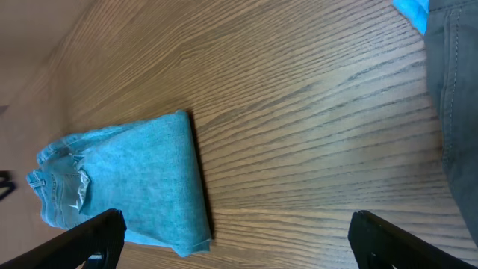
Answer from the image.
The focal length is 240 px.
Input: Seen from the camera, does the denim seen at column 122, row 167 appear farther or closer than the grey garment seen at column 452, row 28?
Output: farther
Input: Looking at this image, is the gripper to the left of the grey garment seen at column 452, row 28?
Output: yes
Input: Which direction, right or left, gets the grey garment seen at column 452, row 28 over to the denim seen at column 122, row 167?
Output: left
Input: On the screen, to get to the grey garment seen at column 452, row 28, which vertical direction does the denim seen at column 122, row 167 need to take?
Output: up
